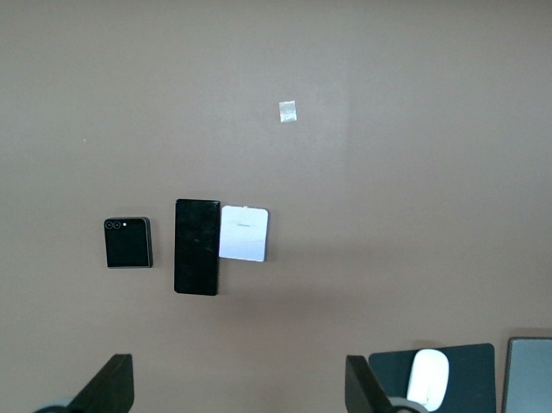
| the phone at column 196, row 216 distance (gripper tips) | 43.2 cm |
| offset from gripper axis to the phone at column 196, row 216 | 9.6 cm left, 4.3 cm up |
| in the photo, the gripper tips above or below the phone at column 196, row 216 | below |
